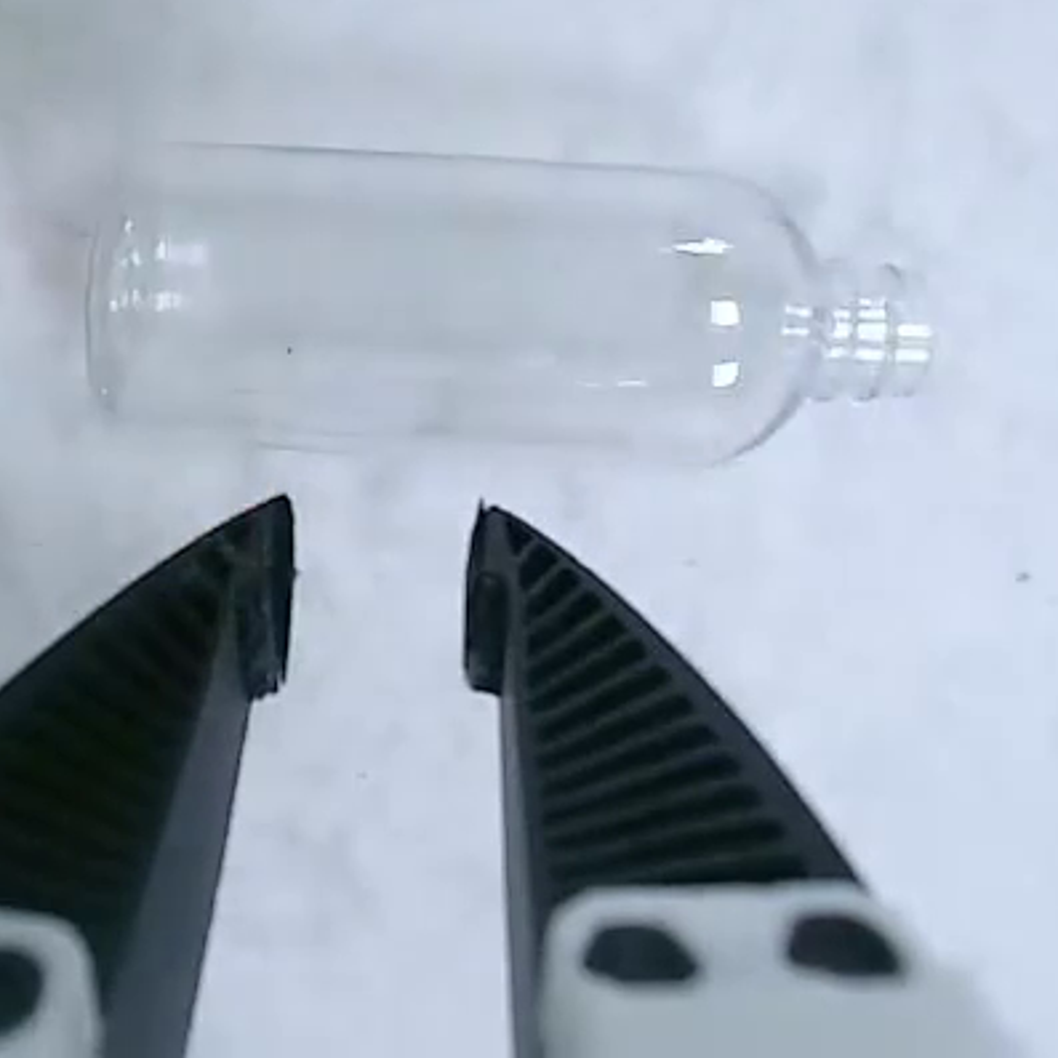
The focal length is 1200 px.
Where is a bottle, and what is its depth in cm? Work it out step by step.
Location: (294, 297)
Edge pixels: (92, 287), (927, 330)
Size in pixels = √((927 − 92)² + (330 − 287)²) = 836 px
Real size ≈ 13.5 cm
Distance = focal length × real size / size in pixels = 1200 × 13.5 / 836 = 19.4 cm
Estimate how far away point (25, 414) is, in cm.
20.3
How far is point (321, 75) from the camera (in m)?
0.189
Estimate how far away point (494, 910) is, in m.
0.235
